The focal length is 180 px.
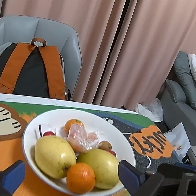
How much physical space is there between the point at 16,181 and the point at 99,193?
0.505 feet

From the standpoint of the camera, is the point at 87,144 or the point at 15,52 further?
the point at 15,52

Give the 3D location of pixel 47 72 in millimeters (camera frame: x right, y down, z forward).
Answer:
(-190, -101, 643)

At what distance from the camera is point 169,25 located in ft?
5.250

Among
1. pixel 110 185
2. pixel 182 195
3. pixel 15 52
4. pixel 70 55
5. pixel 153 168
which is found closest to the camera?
pixel 182 195

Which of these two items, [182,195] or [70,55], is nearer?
[182,195]

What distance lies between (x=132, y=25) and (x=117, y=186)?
58.89 inches

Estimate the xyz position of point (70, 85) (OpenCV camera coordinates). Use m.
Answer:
(-0.117, -0.052, 0.742)

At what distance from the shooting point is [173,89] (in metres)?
1.902

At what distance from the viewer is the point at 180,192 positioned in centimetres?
7.0

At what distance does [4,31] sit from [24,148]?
637 mm

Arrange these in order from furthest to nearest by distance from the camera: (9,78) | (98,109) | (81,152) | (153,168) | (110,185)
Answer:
(9,78)
(98,109)
(153,168)
(81,152)
(110,185)

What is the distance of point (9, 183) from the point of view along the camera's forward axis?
95 mm

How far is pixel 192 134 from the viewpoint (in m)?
1.521

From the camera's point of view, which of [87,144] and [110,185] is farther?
[87,144]

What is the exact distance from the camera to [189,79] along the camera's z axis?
186.7 centimetres

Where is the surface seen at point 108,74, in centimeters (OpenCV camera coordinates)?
(10.4, -22.5, 168.3)

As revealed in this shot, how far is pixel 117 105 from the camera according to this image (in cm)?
198.5

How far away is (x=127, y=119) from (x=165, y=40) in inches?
59.65

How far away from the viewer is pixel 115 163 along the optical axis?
245mm

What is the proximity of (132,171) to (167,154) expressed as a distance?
0.360 metres

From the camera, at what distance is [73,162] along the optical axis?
234 mm

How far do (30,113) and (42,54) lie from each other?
36.5 centimetres
